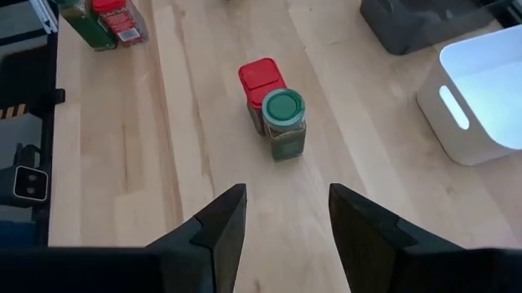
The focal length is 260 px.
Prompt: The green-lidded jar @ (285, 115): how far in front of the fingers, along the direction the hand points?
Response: approximately 165 millimeters

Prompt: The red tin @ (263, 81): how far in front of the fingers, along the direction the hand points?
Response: approximately 225 millimeters

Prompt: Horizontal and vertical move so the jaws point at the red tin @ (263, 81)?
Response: left 10 millimeters / up 19 millimeters

